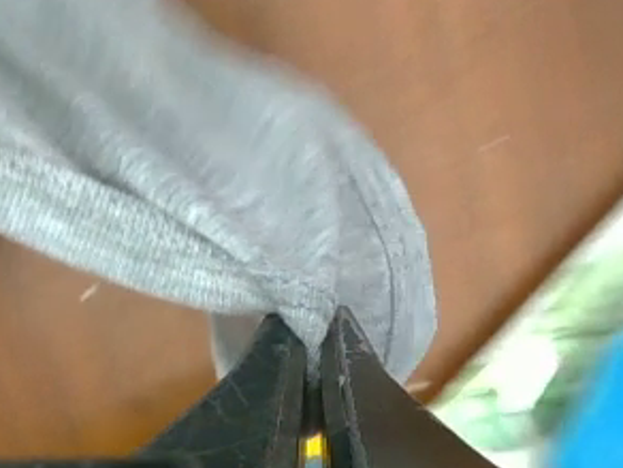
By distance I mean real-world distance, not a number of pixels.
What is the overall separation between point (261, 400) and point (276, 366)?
0.01 meters

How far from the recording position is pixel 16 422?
0.36m

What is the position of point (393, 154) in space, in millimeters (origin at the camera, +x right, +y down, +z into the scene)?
(33, -32, 336)

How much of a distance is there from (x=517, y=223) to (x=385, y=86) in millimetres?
77

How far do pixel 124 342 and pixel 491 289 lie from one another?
15.3 centimetres

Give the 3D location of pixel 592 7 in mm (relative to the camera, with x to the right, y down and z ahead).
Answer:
(110, -89, 326)

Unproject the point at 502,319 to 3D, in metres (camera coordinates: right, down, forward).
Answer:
(0.079, 0.035, 0.346)

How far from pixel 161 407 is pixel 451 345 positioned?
0.12 metres

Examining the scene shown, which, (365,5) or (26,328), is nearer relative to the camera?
(365,5)

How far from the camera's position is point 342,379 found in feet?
0.35

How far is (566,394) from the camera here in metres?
0.34

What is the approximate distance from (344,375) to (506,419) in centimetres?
25.9

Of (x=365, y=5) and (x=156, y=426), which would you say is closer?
(x=365, y=5)

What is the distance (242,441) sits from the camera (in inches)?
3.37

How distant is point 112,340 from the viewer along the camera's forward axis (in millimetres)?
351

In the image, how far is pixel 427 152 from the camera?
336 millimetres

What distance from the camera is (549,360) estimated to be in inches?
13.52

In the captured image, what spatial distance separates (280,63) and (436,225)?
90 millimetres

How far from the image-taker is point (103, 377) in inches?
13.92

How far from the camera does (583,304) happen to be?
339 millimetres
